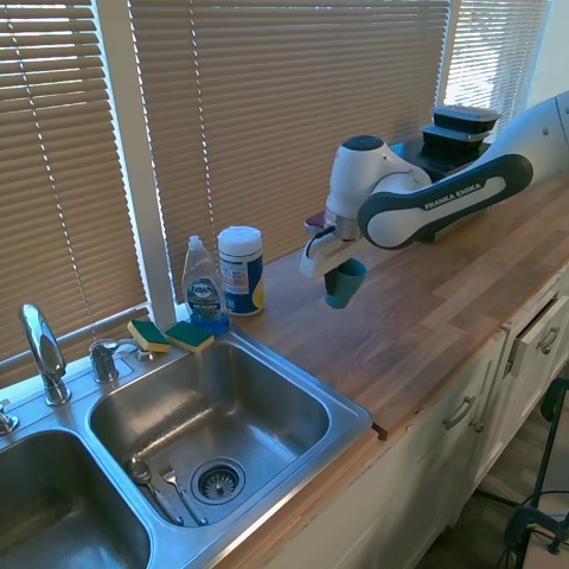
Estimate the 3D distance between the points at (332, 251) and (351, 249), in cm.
6.2
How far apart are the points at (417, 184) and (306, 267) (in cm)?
25.1
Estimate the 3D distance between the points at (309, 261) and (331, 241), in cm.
5.5
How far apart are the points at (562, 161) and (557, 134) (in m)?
0.039
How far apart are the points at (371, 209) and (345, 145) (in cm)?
14.0
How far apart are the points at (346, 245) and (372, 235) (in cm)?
18.1
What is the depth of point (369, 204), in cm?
75.7
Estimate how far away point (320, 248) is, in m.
0.879
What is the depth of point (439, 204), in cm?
70.8
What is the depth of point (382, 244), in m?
0.769
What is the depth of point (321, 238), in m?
0.888
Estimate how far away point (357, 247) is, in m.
0.975
